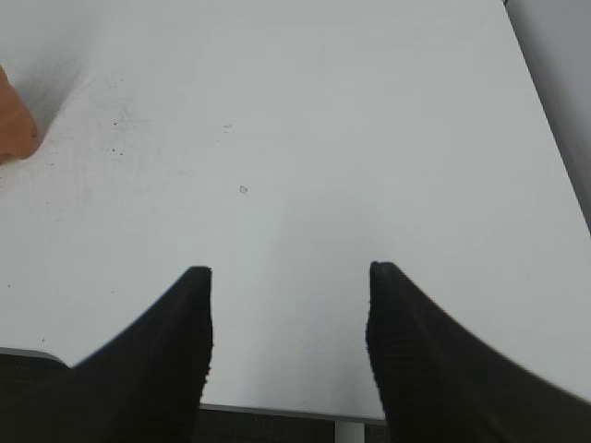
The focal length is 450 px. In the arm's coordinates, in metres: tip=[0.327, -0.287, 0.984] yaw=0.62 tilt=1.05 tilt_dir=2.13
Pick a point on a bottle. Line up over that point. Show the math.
Bottle: at (14, 125)
Spot straight below the gripper: (256, 439)
Gap right in the image: about -0.222 m
Gap up in the image: about 0.249 m
Image right, in the arm's axes = (cos(yaw), sin(yaw)) = (cos(0.62), sin(0.62)) = (0.814, 0.581)
Image up, in the arm's axes = (-sin(yaw), cos(yaw)) = (-0.581, 0.814)
Move = gap right * image right + gap up * image up = -0.222 * (0.814, 0.581) + 0.249 * (-0.581, 0.814) = (-0.325, 0.074) m
New position = tip + move = (0.327, -0.287) + (-0.325, 0.074) = (0.002, -0.213) m
Distance to move = sqrt((-0.325)^2 + 0.074^2) = 0.333 m
Lined up before the move (within 0.02 m)? 0.333 >= 0.02, so no
